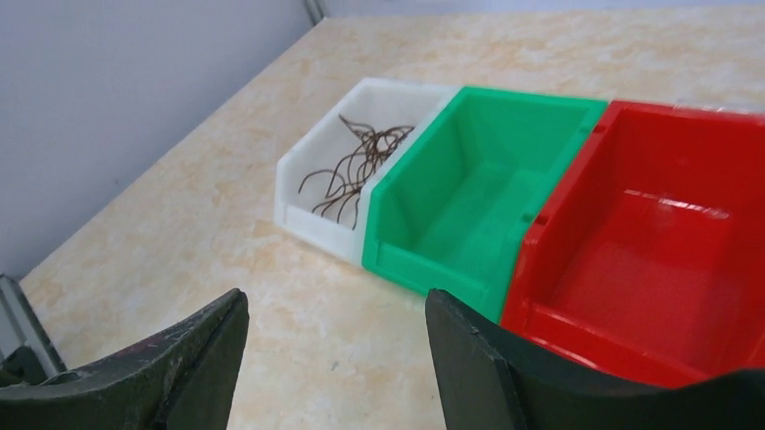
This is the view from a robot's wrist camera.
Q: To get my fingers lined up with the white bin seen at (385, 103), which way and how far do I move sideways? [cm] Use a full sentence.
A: The lateral move that lines the hand up with the white bin seen at (385, 103) is 4.2 cm to the right.
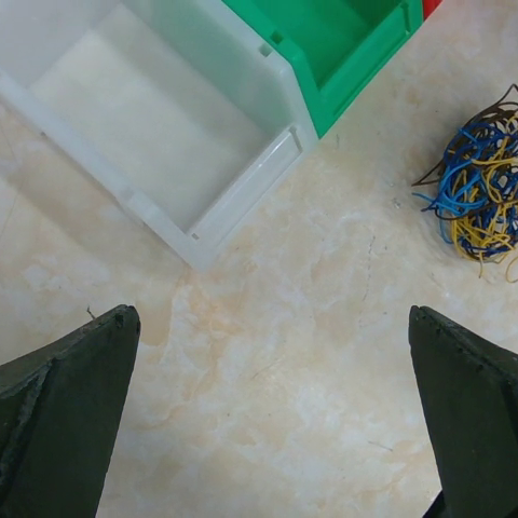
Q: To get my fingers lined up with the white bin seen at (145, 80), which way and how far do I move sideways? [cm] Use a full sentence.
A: The lateral move that lines the hand up with the white bin seen at (145, 80) is 8.9 cm to the left.
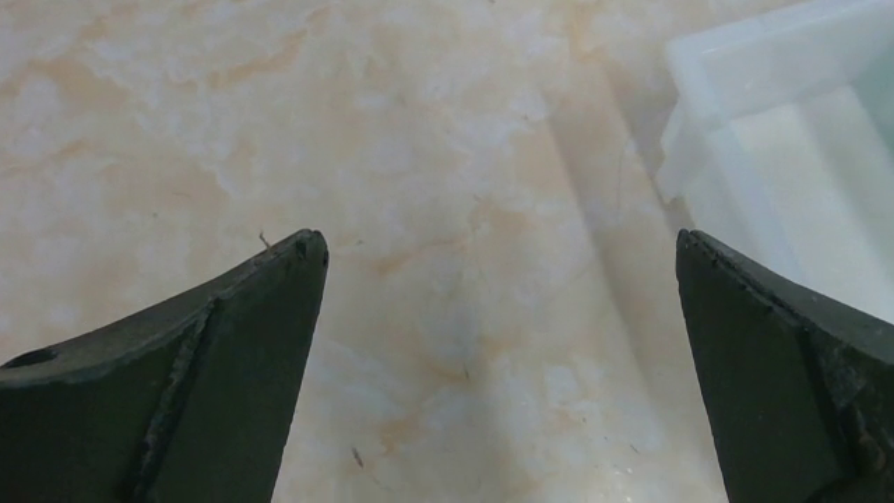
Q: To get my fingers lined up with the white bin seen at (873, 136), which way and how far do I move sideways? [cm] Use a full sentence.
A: The lateral move that lines the hand up with the white bin seen at (873, 136) is 17.5 cm to the right.
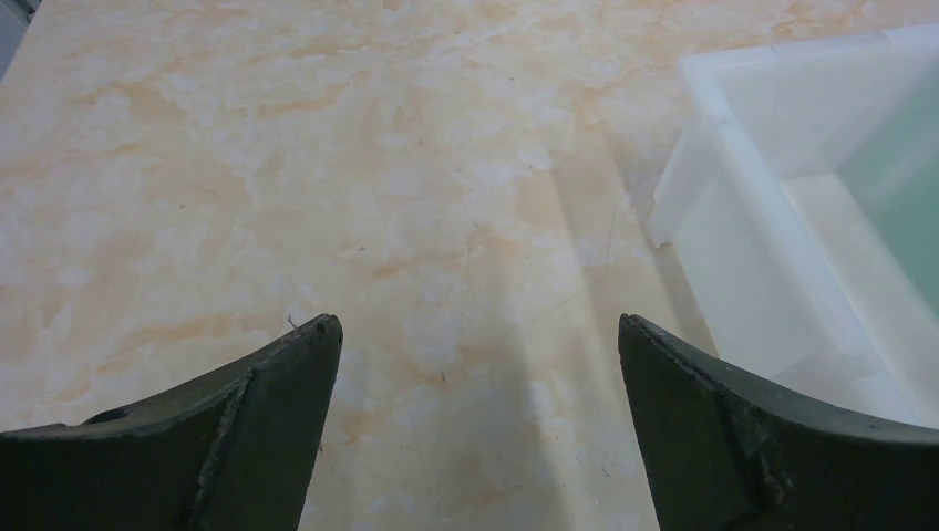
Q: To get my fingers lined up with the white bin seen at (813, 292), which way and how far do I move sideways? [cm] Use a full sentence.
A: The lateral move that lines the hand up with the white bin seen at (813, 292) is 9.3 cm to the right.
